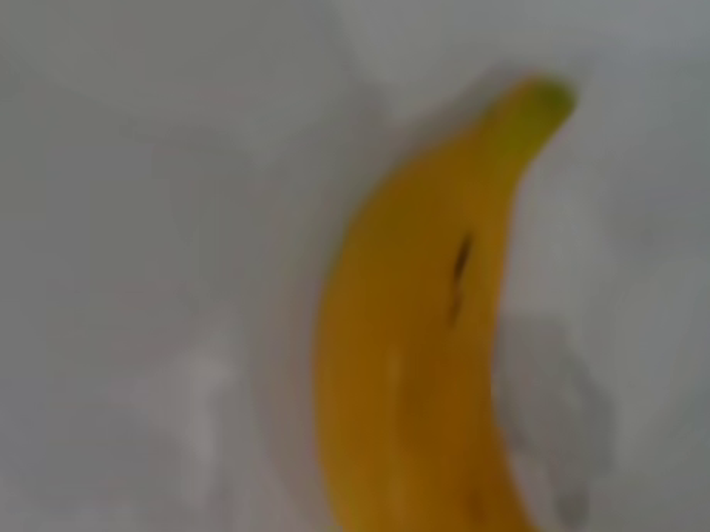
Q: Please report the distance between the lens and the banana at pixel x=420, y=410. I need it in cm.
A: ~19.8 cm
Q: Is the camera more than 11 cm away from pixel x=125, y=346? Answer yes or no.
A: Yes
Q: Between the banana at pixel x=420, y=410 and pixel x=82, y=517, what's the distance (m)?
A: ~0.073 m
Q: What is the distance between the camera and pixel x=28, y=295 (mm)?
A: ~184 mm
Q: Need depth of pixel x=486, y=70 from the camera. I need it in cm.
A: ~22.6 cm
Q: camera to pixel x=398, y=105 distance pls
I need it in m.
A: ~0.214 m
